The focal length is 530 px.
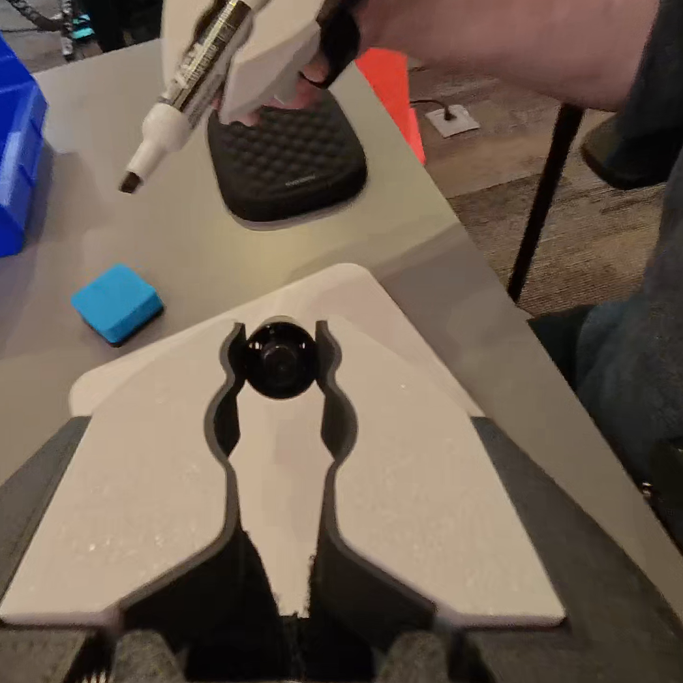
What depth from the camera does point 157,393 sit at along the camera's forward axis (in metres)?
0.094

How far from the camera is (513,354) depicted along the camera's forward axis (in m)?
0.340

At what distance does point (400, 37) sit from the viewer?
1.123ft

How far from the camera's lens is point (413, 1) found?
12.81 inches

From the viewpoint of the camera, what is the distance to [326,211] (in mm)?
433

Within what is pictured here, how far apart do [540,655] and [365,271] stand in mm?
341

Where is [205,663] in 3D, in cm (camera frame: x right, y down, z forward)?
(-6.9, 15.9, 24.4)

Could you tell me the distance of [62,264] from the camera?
417mm

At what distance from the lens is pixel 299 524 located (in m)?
0.280

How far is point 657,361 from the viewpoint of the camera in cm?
28.8

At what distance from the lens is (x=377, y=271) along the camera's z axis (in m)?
0.389

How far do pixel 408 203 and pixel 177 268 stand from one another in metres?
0.190

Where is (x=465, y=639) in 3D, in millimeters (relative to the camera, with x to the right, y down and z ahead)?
(14, 35, 62)

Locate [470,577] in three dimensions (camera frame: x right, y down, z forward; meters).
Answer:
(0.016, 0.030, 0.068)
